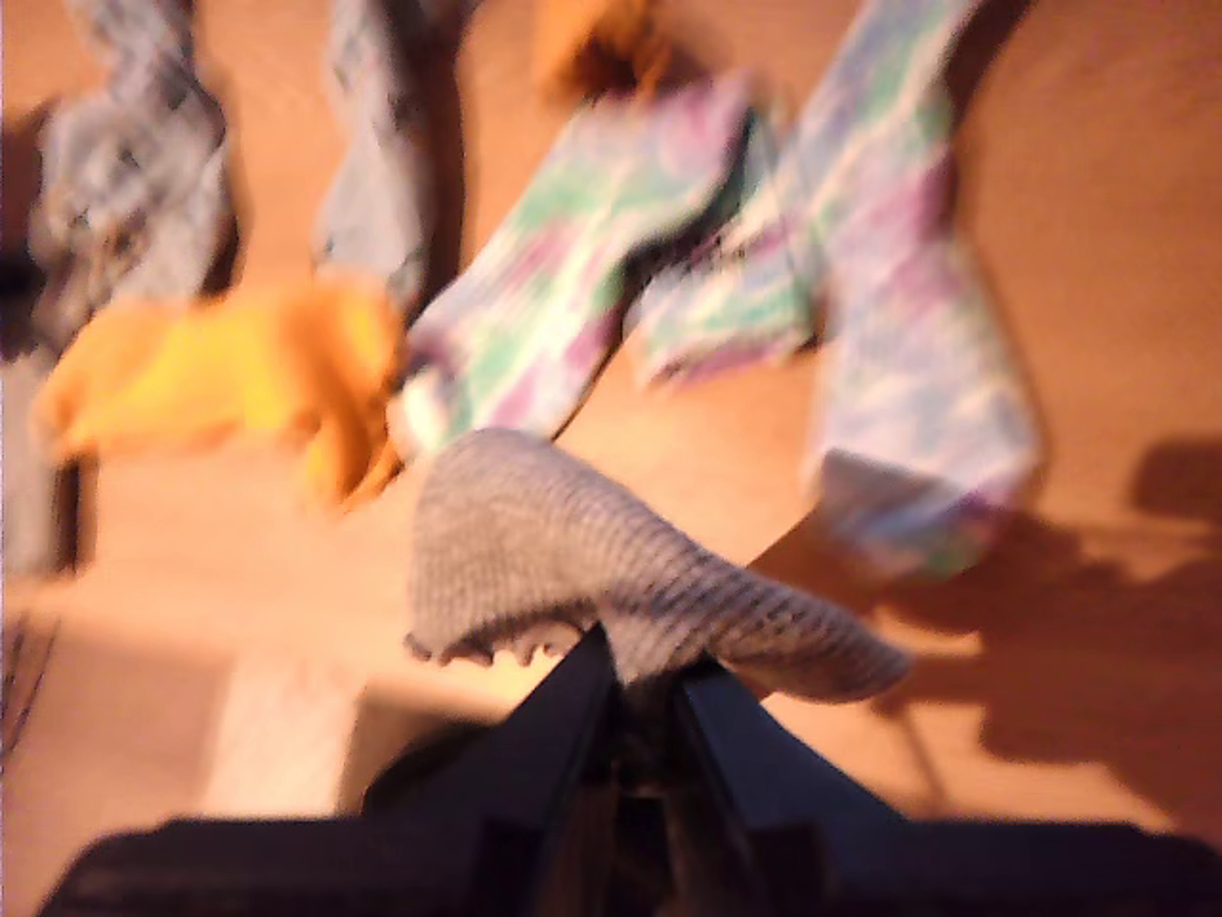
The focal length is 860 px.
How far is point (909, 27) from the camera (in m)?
0.330
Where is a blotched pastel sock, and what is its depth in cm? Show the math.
Position in the image: (510, 344)
Edge pixels: (432, 451), (708, 82)
Size in the image = √((708 - 432)² + (451 - 82)²) = 461 px
True size ≈ 18.1 cm
Depth = focal length × true size / size in the image = 860 × 18.1 / 461 = 33.8 cm
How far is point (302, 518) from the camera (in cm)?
37.8
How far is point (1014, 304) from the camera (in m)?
0.321
